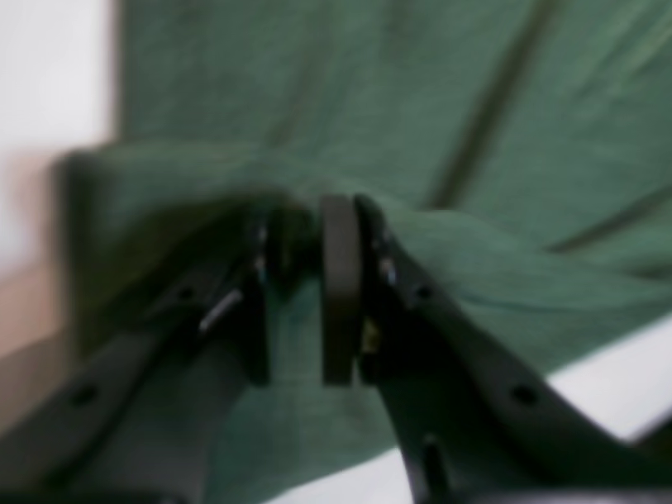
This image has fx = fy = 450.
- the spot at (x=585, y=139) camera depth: 22.5 cm
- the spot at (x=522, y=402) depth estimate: 6.3 cm
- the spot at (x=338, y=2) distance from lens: 13.5 cm
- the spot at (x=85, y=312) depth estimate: 10.1 cm
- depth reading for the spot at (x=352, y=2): 13.8 cm
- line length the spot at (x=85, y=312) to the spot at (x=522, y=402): 9.2 cm
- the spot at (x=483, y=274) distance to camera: 18.4 cm
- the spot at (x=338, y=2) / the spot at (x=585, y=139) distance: 15.2 cm
